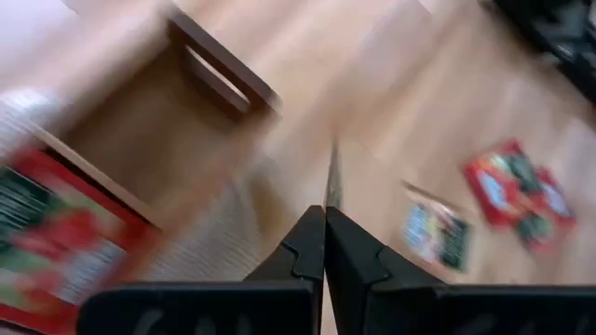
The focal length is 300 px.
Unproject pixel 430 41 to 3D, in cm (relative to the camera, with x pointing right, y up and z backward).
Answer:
(13.0, 12.7, -29.7)

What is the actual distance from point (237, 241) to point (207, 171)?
0.166 feet

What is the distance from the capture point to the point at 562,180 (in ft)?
1.064

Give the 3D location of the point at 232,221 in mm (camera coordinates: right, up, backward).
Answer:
(-45, -34, -199)

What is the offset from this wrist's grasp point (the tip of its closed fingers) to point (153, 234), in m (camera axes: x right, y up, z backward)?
(-0.081, -0.012, -0.036)

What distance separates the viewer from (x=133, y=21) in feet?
0.680

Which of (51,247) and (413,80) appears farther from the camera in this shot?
(413,80)

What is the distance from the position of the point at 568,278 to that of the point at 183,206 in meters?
0.371

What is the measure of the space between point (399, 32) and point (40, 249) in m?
0.310

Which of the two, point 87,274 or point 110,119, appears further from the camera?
point 110,119

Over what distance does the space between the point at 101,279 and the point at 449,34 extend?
35.5 cm

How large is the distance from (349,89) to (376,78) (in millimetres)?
31

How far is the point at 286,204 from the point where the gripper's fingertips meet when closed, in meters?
0.112

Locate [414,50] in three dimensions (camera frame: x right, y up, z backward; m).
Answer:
(0.110, 0.114, -0.288)

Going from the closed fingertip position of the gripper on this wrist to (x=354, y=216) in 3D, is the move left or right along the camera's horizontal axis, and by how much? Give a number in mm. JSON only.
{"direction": "right", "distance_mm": 32}

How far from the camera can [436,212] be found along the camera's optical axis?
26.1cm

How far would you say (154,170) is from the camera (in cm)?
19.3

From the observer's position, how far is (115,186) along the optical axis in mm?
144

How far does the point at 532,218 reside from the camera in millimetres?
291

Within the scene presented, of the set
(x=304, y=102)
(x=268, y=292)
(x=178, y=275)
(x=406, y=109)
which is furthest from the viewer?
(x=406, y=109)

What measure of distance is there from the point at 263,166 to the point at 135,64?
0.110 metres

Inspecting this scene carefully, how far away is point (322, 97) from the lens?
0.805ft

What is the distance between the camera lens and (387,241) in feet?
0.790

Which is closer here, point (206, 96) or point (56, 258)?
point (56, 258)

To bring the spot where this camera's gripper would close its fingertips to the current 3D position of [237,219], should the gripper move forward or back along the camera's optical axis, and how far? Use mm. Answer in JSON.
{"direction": "forward", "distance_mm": 91}

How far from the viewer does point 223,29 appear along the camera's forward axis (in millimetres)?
228

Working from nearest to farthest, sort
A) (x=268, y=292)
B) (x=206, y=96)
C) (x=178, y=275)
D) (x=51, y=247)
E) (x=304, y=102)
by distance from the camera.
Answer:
1. (x=268, y=292)
2. (x=51, y=247)
3. (x=178, y=275)
4. (x=206, y=96)
5. (x=304, y=102)
